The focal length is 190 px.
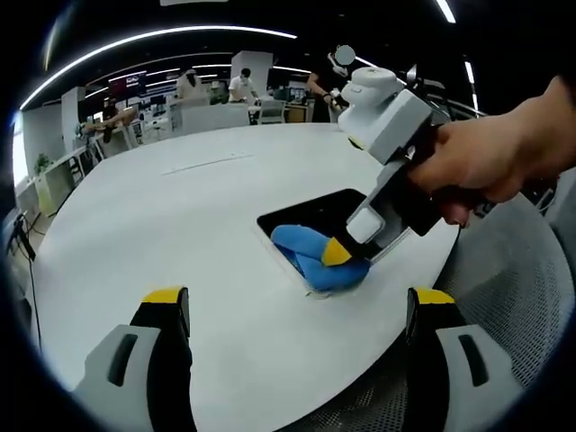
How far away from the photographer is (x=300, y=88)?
13.479 feet

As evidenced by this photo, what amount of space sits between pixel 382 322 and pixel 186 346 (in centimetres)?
18.9

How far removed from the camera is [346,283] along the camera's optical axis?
0.200 m

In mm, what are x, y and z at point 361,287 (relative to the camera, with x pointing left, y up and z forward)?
(-80, -87, 210)

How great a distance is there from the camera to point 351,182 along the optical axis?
465mm

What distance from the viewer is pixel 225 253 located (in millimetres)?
250

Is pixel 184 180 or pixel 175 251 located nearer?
pixel 175 251

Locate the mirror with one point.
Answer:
[315, 209]

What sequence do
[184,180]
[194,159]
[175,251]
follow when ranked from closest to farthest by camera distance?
[175,251] → [184,180] → [194,159]

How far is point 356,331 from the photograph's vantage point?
0.163 metres

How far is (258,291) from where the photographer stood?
204 millimetres

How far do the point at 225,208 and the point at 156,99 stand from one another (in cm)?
536.6

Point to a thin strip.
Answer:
(204, 162)

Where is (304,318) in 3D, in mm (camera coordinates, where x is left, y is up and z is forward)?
(-10, -106, 178)

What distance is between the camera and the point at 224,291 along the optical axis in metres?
0.199

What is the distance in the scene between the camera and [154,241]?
25.4 centimetres

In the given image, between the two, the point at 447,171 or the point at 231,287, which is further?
the point at 231,287

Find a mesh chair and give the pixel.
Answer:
(504, 297)

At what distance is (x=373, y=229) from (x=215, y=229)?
24.1cm

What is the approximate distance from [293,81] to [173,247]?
17.179 ft
